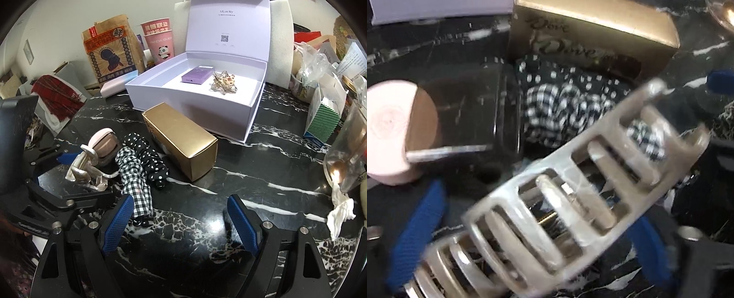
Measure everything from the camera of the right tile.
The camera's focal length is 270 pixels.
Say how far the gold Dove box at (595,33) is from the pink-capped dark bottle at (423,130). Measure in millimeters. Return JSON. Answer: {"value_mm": 102}
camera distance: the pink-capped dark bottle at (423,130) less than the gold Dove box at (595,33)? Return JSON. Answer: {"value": true}
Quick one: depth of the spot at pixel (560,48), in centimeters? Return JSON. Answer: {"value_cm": 15.0}
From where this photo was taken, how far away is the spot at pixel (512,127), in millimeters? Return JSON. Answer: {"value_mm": 110}
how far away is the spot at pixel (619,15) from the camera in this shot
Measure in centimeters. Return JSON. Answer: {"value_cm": 13.9}
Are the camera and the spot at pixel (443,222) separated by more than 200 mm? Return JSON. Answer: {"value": false}
